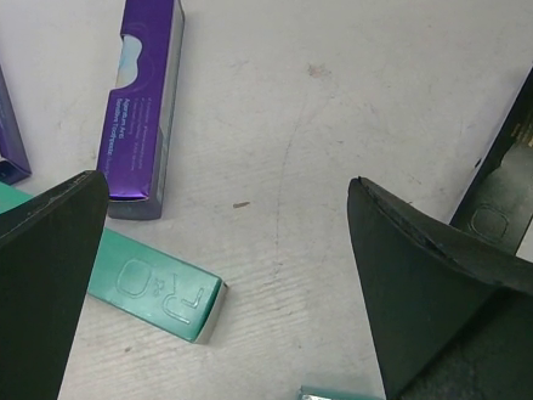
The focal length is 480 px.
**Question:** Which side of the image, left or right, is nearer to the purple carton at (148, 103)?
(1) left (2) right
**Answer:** (1)

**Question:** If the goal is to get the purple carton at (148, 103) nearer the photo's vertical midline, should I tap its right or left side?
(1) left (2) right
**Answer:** (1)

